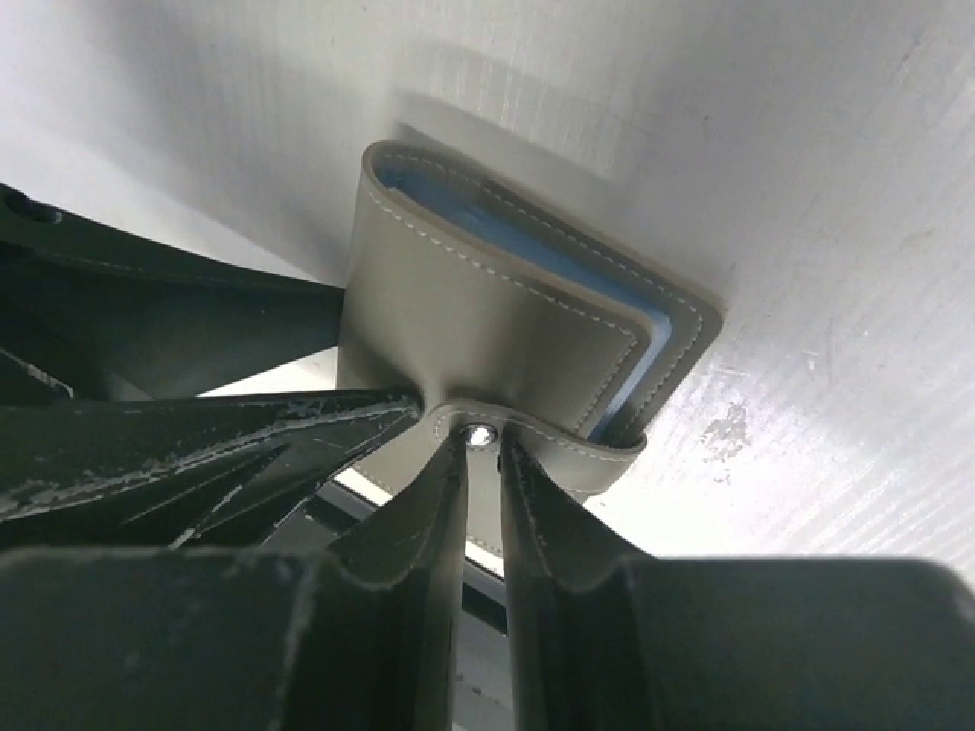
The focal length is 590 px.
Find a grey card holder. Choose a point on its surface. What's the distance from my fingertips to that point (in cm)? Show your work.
Where the fingertips would meet: pixel (479, 443), depth ≈ 14.9 cm
Grey card holder: pixel (489, 303), depth ≈ 12.2 cm
Ahead = object depth - fingertip depth = 12.2 - 14.9 = -2.7 cm
Right of the fingertips ≈ 0.2 cm
Down from the fingertips ≈ -3.2 cm
Distance = √(ahead² + right² + down²) = √((-2.7)² + 0.2² + (-3.2)²) = 4.2 cm
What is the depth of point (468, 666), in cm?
26.7
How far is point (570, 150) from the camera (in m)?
0.118
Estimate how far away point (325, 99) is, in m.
0.138
